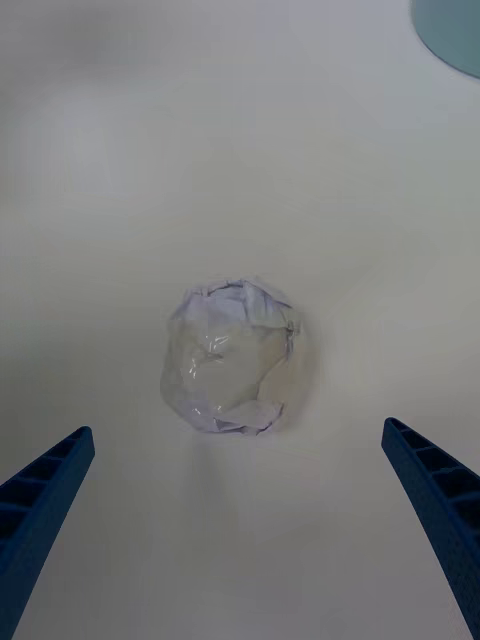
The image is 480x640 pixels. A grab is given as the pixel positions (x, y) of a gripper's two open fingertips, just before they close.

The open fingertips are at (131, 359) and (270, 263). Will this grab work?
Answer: No

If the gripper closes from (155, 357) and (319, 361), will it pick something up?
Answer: Yes

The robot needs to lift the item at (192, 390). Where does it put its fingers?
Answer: [[151, 400], [310, 320]]

